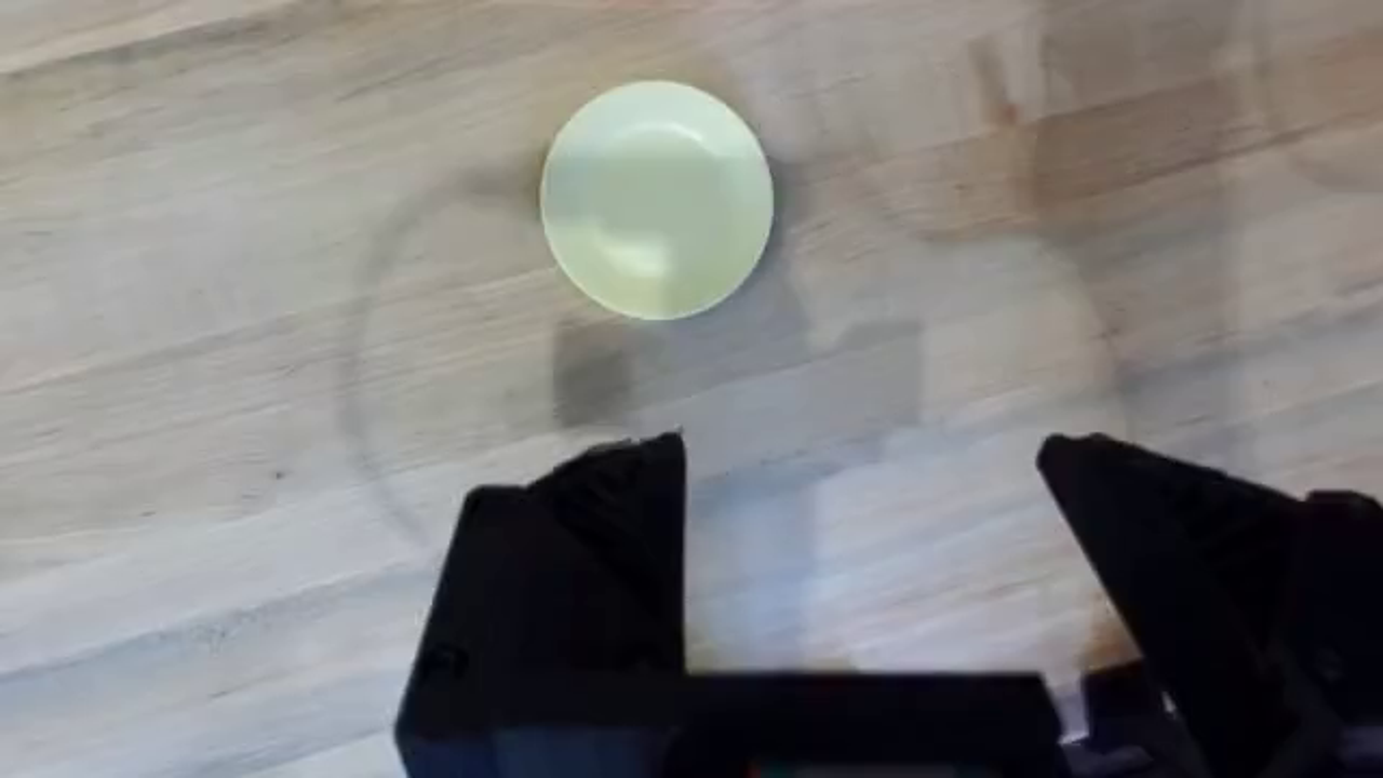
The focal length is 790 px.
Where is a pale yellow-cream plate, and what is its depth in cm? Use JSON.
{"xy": [655, 199], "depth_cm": 39.2}
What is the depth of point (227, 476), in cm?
40.1
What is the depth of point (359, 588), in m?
0.42
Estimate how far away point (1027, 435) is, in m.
0.44
